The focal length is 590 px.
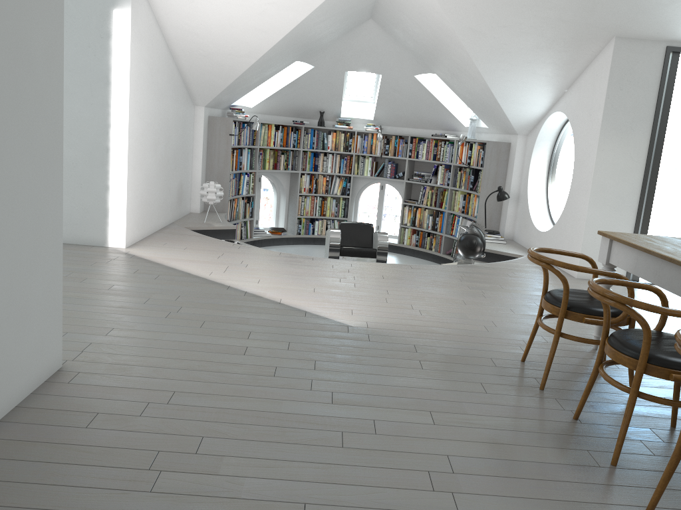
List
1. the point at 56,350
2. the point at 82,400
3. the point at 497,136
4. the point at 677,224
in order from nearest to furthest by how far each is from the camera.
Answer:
the point at 82,400, the point at 56,350, the point at 497,136, the point at 677,224

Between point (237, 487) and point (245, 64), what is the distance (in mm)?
5615

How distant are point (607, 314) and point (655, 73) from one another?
4104 mm

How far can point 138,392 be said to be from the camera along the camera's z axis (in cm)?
278

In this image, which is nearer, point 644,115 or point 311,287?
point 311,287

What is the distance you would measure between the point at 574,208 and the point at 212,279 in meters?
3.96

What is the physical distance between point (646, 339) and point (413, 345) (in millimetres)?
1562

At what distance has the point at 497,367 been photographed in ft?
11.5

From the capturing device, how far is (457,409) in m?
2.90

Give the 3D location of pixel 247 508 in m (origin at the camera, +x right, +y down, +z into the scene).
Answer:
(-0.32, 0.93, 2.01)

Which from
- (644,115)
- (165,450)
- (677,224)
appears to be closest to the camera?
(165,450)

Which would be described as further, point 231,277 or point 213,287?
point 231,277

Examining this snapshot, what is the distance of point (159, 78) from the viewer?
20.9 ft

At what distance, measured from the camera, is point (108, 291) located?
4.32m

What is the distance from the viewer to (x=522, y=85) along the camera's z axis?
6855mm

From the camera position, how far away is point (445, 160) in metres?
9.54

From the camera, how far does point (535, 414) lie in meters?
2.92

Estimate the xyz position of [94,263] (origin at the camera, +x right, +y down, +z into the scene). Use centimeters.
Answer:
(-211, 23, 505)

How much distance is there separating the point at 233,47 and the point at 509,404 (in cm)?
503

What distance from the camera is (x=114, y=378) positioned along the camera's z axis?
2.91 metres

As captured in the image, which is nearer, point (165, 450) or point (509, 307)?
point (165, 450)

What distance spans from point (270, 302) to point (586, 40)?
13.6 ft

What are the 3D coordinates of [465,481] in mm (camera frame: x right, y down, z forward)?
(486, 949, 2285)
